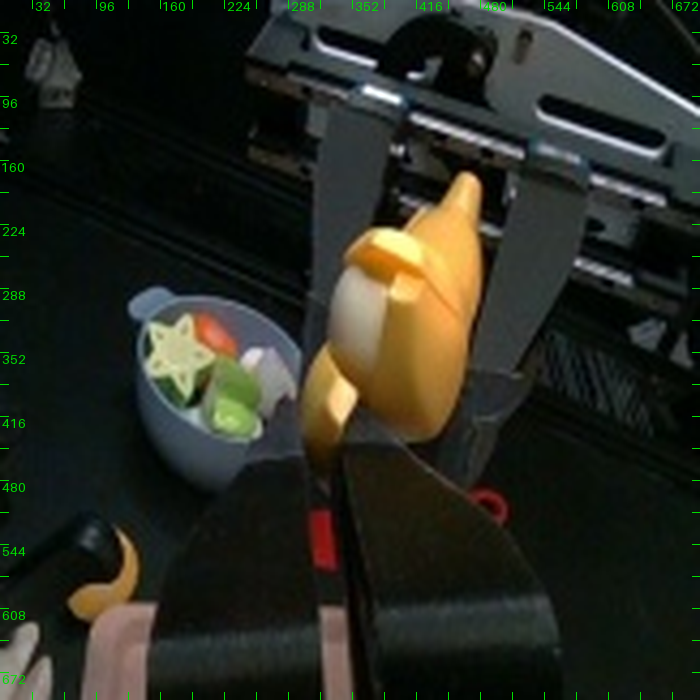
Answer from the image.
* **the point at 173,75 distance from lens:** 0.76 m
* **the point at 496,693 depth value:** 0.07 m
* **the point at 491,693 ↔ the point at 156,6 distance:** 0.77 m
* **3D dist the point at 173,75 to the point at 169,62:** 0.01 m
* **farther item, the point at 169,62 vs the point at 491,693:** The point at 169,62
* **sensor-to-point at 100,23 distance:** 0.73 m
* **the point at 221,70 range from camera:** 0.76 m
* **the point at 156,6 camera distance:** 0.74 m
